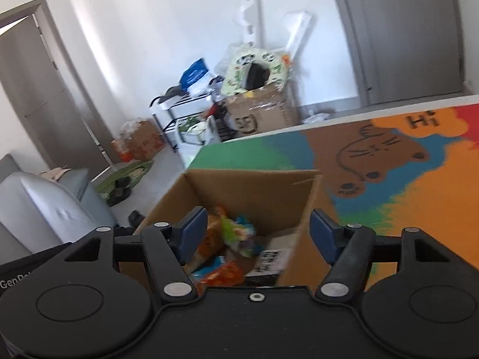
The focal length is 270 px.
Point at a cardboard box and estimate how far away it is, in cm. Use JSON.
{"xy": [266, 109], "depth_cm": 173.2}
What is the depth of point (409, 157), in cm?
33.1
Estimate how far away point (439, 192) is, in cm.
26.3
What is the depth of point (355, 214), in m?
0.293
